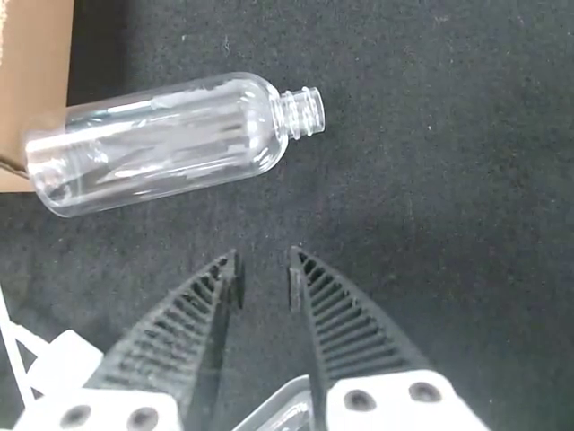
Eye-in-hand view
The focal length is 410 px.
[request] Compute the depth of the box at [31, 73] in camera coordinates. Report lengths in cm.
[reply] About 16.4 cm.
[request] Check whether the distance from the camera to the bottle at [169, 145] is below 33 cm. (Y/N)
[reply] Y.
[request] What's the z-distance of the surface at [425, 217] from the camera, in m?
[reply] About 0.184 m.
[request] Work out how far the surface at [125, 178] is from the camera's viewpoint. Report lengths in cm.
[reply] About 15.2 cm.
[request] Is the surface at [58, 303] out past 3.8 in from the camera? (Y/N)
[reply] Y.
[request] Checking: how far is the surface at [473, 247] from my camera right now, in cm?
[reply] About 18.2 cm.
